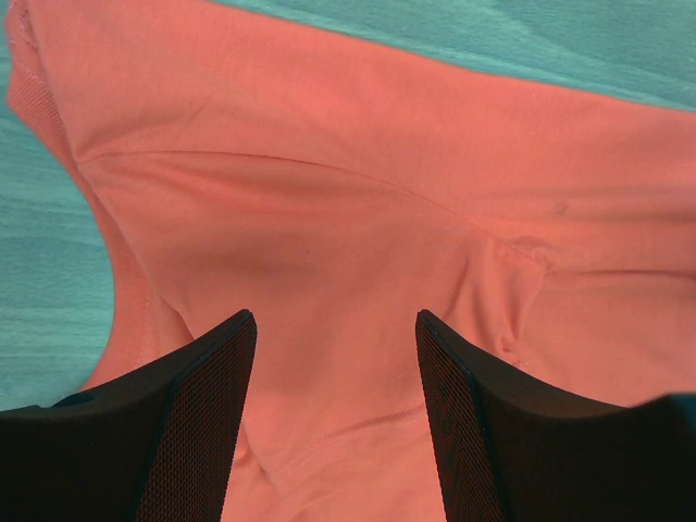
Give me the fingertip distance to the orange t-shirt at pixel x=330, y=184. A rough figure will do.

Right now, the orange t-shirt is 3 inches from the gripper tips.

